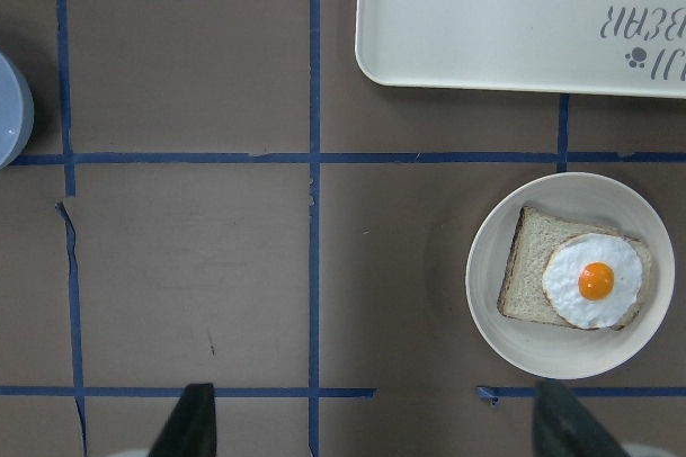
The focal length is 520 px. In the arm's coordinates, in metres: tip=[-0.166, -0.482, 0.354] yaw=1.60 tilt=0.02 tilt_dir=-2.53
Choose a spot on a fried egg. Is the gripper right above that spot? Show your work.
Fried egg: pixel (591, 280)
Where the gripper would land: (344, 233)
Error right in the picture: about 0.232 m
Error up in the picture: about -0.043 m
Picture right, in the arm's axes = (cos(yaw), sin(yaw)) = (cos(1.60), sin(1.60)) = (-0.029, 1.000)
Picture up, in the arm's axes = (-sin(yaw), cos(yaw)) = (-1.000, -0.029)
Move = error right * picture right + error up * picture up = 0.232 * (-0.029, 1.000) + (-0.043) * (-1.000, -0.029) = (0.036, 0.233) m
Target = tip + move = (-0.166, -0.482) + (0.036, 0.233) = (-0.130, -0.249) m
Distance to move = sqrt(0.036^2 + 0.233^2) = 0.236 m
Lined up (within 0.02 m)? 0.236 >= 0.02, so no
